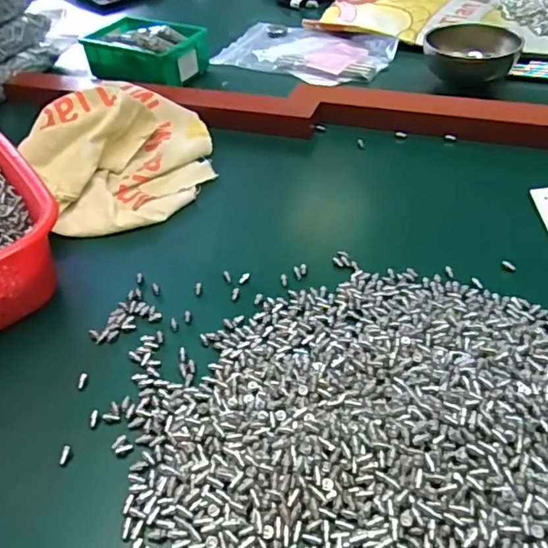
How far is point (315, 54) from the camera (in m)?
0.713
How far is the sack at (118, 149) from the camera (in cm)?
51.1
